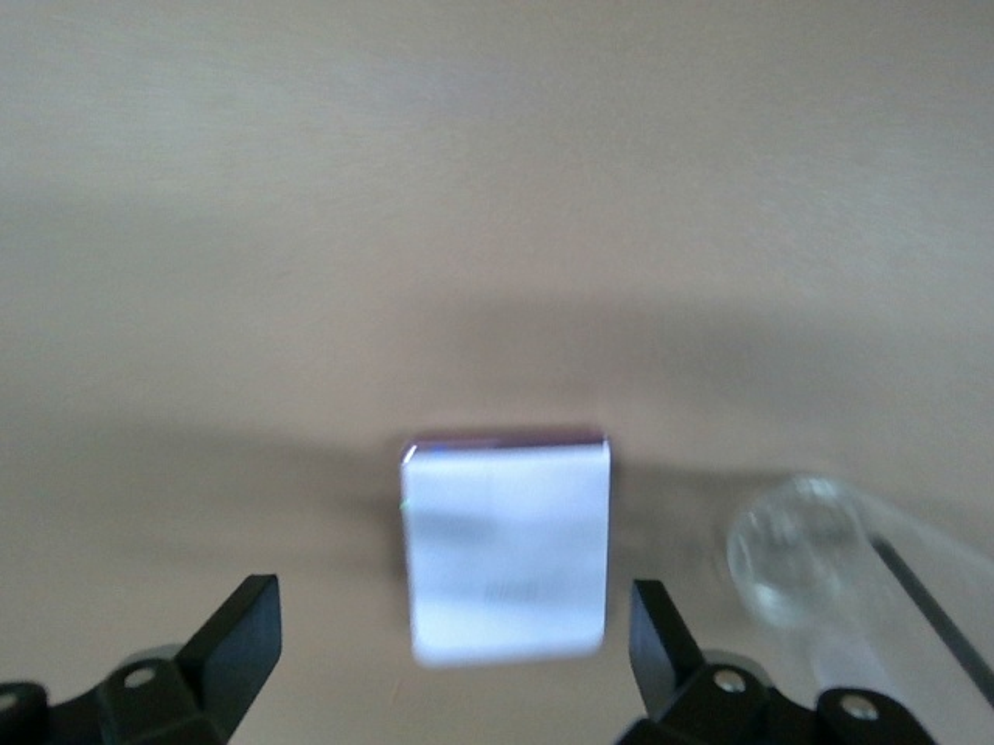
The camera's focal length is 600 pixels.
### Give the pixel coordinates of the phone.
(507, 548)

